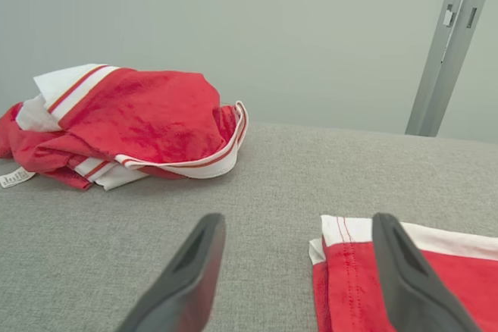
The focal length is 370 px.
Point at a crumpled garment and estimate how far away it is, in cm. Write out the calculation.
Location: (124, 126)
Opposite edges: (114, 186), (125, 67)
Apparent size = √((125 − 114)² + (186 − 67)²) = 120 px
Real size ≈ 10.3 cm
Depth = focal length × real size / apparent size = 370 × 10.3 / 120 = 31.8 cm
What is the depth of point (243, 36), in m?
0.690
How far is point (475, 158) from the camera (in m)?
0.440
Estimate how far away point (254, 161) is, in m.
0.376
